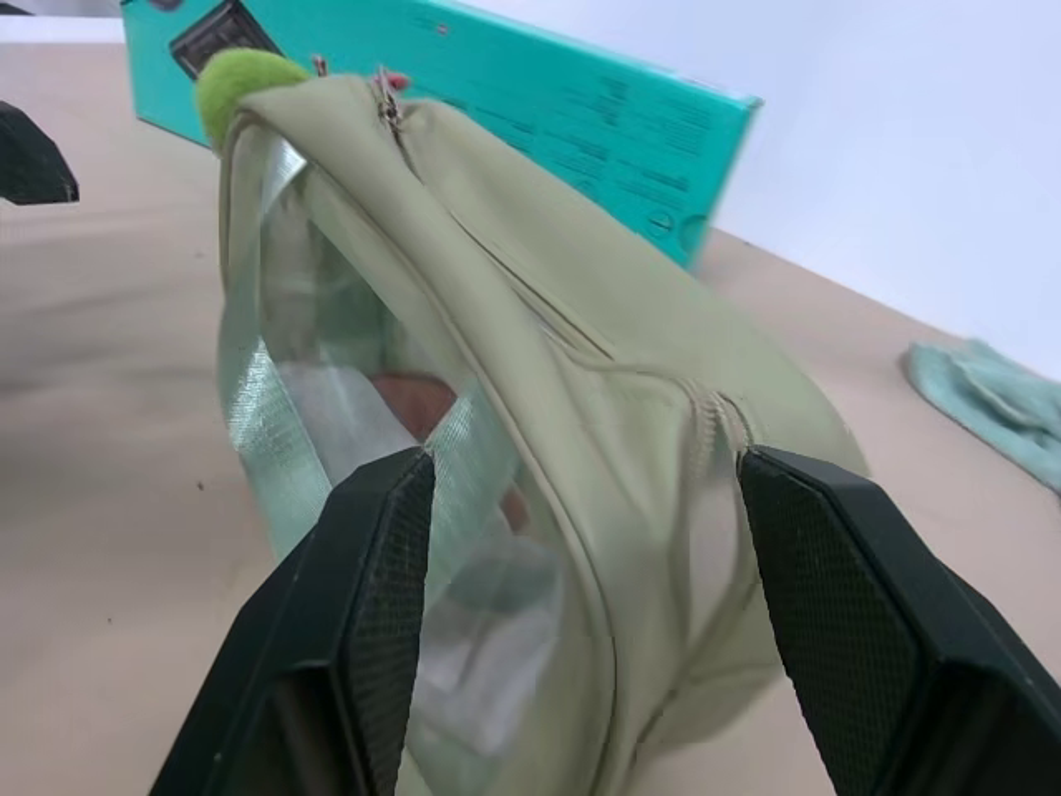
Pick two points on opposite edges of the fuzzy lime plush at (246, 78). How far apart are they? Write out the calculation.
Physical span ~ 3.3 cm
Endpoints: (201, 115), (276, 55)
Apparent span = sqrt((276 - 201)**2 + (115 - 55)**2) = 96 px
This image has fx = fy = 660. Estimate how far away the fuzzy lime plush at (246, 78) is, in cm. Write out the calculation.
Distance from the camera = focal length * physical span / apparent span = 660 * 3.3 / 96 = 22.7 cm
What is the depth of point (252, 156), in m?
0.21
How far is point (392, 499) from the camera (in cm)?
7.8
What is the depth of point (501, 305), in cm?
13.5
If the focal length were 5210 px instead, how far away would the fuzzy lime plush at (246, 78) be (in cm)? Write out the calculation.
Distance from the camera = focal length * physical span / apparent span = 5210 * 3.3 / 96 = 179.1 cm
